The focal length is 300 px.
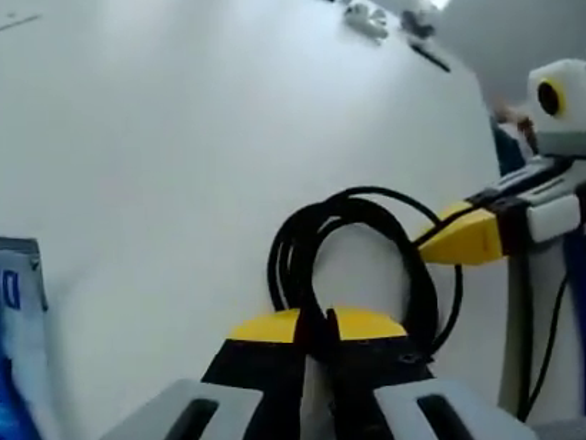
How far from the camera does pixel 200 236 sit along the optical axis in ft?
0.490

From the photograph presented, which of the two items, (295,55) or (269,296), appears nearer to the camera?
(269,296)

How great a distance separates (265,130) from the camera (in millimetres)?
220

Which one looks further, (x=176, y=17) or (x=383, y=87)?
(x=383, y=87)

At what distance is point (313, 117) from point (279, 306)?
17.8 cm

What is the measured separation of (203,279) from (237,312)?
0.022 meters

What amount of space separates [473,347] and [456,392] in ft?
0.495

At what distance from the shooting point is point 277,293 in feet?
0.474

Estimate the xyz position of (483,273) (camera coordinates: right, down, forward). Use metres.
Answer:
(0.163, 0.051, 0.223)

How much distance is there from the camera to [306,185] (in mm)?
202

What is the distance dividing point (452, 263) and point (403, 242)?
34 mm

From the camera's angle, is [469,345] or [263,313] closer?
[263,313]

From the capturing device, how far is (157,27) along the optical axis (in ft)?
0.845

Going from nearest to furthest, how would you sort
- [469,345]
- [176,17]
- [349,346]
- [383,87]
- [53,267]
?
[349,346] < [53,267] < [469,345] < [176,17] < [383,87]

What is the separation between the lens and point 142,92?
0.192m

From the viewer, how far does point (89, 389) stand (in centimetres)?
8.6

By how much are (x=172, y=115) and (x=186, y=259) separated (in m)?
0.110

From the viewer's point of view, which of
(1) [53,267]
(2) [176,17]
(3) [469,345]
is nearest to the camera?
(1) [53,267]

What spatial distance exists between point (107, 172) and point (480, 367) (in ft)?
0.865

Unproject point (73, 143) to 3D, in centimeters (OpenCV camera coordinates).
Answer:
(-13.3, -4.1, 14.4)

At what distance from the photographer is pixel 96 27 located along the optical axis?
0.218 metres

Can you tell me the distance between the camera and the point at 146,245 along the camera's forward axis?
0.134 metres

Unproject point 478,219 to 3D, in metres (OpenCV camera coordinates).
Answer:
(0.100, 0.002, 0.143)
